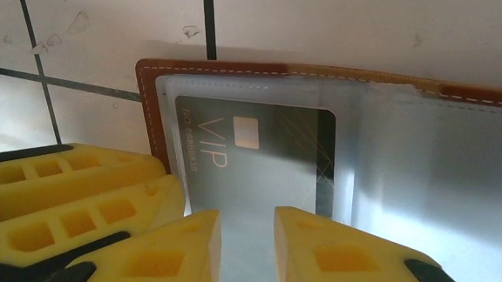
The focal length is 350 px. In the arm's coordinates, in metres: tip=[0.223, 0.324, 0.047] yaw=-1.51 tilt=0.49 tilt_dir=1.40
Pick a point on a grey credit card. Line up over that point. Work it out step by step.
Grey credit card: pixel (258, 157)
Going straight down, the gripper lands at: (277, 184)
Error right in the picture: about -0.007 m
Error up in the picture: about 0.008 m
Picture right, in the arm's axes = (cos(yaw), sin(yaw)) = (cos(-1.51), sin(-1.51)) = (0.061, -0.998)
Picture up, in the arm's axes = (-sin(yaw), cos(yaw)) = (0.998, 0.061)
Move = error right * picture right + error up * picture up = -0.007 * (0.061, -0.998) + 0.008 * (0.998, 0.061) = (0.008, 0.007) m
Target = tip + move = (0.223, 0.324) + (0.008, 0.007) = (0.231, 0.331) m
Length of the move = sqrt(0.008^2 + 0.007^2) = 0.011 m
Lined up to begin with (within 0.02 m)? 0.011 < 0.02, so yes
